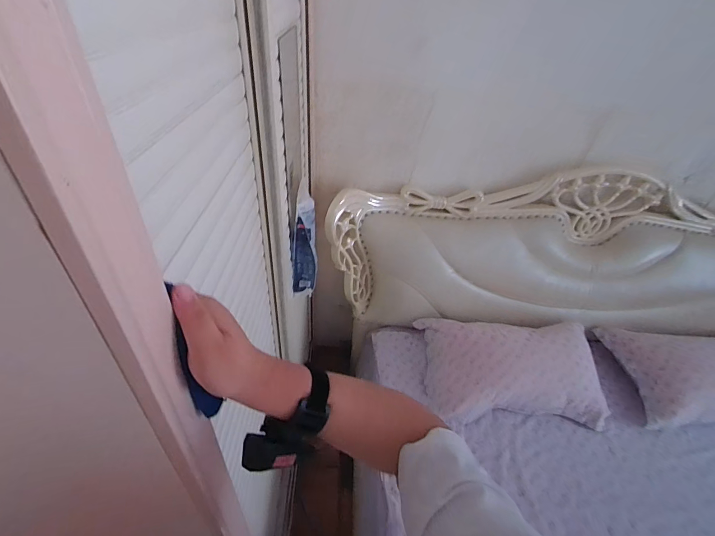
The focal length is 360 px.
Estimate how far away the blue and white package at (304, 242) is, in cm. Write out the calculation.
Endpoints: (304, 178), (304, 292)
Physical span ≈ 36.9 cm
Span in the image = 292 - 178 = 114 px
Distance from the camera = focal length * physical span / span in the image = 360 * 36.9 / 114 = 116.5 cm
